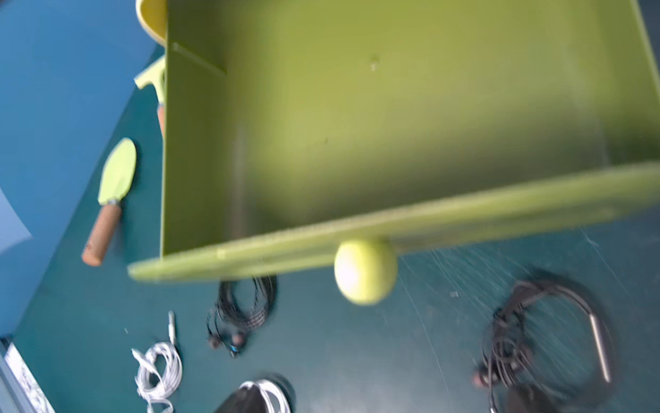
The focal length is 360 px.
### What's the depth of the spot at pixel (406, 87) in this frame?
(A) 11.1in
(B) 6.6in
(B)

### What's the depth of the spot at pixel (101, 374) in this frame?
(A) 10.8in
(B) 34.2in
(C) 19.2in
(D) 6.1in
(C)

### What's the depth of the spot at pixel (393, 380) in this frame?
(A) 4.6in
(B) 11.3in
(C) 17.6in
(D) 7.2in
(B)

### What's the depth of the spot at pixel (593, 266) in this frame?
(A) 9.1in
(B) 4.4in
(A)

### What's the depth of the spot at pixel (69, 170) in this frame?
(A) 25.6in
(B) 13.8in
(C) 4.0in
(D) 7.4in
(A)

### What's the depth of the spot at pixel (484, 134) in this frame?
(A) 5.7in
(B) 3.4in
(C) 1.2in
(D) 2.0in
(A)

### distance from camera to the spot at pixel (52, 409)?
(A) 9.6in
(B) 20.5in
(B)

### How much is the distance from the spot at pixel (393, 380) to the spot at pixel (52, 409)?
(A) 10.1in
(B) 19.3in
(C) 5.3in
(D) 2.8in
(B)

